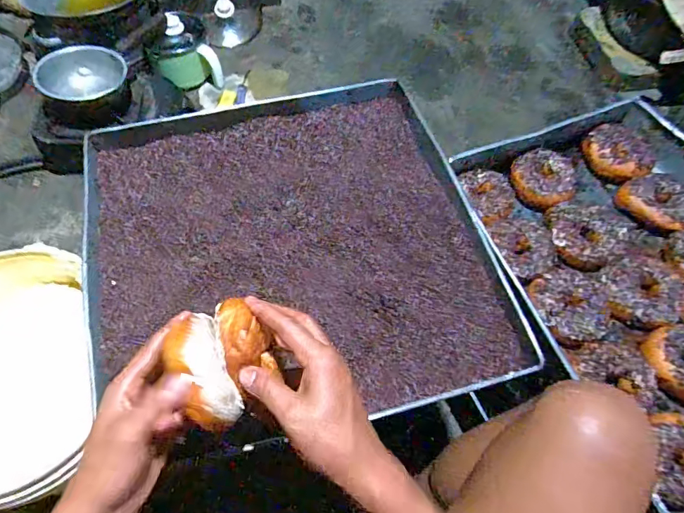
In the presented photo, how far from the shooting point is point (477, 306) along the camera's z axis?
572 millimetres

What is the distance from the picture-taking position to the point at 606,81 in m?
1.60

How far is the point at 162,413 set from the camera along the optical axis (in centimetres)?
32.1

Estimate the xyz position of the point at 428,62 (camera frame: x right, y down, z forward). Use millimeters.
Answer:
(303, -697, 1694)

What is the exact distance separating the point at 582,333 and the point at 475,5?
150.5cm

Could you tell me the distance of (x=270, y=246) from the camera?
58.6 cm

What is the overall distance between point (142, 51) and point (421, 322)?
1.04m

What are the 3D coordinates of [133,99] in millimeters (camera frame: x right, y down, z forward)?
(-546, -409, 1145)

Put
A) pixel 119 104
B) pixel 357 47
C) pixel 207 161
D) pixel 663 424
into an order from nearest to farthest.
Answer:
pixel 663 424, pixel 207 161, pixel 119 104, pixel 357 47

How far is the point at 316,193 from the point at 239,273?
0.540 ft

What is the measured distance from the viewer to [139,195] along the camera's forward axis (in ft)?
1.97

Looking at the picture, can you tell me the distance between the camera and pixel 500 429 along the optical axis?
0.48 m

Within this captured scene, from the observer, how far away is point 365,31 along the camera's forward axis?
1660 mm

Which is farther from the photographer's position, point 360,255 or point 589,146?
point 589,146

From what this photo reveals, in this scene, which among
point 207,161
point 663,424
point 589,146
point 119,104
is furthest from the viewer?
point 119,104

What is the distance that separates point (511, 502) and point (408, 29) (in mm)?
1590

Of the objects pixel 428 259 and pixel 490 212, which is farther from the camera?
pixel 490 212

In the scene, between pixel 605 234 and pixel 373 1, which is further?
pixel 373 1

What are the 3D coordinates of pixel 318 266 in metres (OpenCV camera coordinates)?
(-0.032, 0.013, 0.589)

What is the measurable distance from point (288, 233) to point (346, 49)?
3.809ft

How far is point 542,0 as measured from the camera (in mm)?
1753

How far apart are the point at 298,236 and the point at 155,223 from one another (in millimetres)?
190

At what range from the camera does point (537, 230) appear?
0.69 metres
